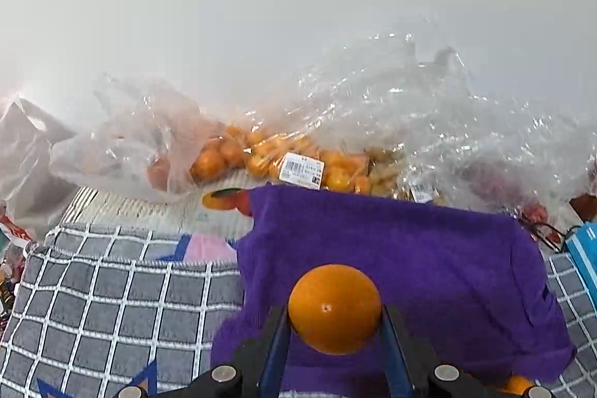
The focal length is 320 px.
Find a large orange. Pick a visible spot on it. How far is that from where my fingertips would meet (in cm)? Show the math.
Where the fingertips would meet: pixel (333, 316), depth: about 13.1 cm
Large orange: pixel (334, 306), depth: about 10.6 cm
Ahead = object depth - fingertip depth = 10.6 - 13.1 = -2.5 cm
Right of the fingertips: about 0.0 cm
Down from the fingertips: about -1.0 cm
Straight-line distance = sqrt(ahead^2 + right^2 + down^2) = sqrt((-2.5)^2 + 0.0^2 + (-1.0)^2) = 2.7 cm
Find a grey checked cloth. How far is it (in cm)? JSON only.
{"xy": [99, 308], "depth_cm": 24.1}
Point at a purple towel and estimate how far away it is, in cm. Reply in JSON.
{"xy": [463, 278], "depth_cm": 34.6}
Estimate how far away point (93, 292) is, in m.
0.249
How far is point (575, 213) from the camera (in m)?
0.535
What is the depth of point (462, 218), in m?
0.384
